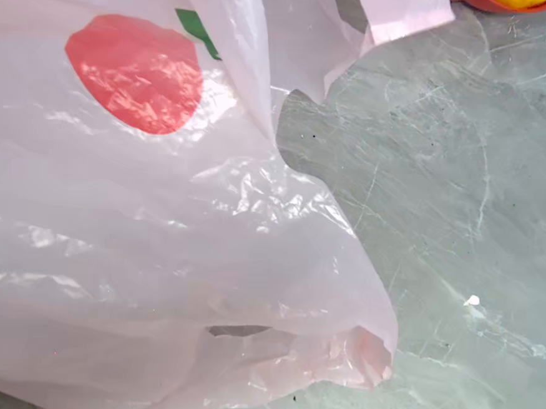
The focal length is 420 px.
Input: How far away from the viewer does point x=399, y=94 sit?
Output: around 14.3 inches
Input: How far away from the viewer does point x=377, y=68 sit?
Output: around 14.5 inches
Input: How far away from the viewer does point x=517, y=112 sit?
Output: around 14.3 inches
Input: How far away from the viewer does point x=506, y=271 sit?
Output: around 12.5 inches
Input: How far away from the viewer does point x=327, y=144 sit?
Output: around 13.5 inches
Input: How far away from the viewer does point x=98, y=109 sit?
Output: around 6.6 inches
